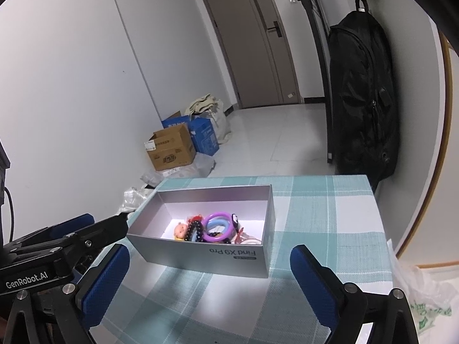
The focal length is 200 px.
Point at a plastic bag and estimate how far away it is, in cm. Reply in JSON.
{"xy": [202, 165], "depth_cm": 124.7}
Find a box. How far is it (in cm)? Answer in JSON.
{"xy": [151, 232], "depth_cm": 29.2}
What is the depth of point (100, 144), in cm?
96.6
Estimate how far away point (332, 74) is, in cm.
38.8
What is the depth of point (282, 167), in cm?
112.8
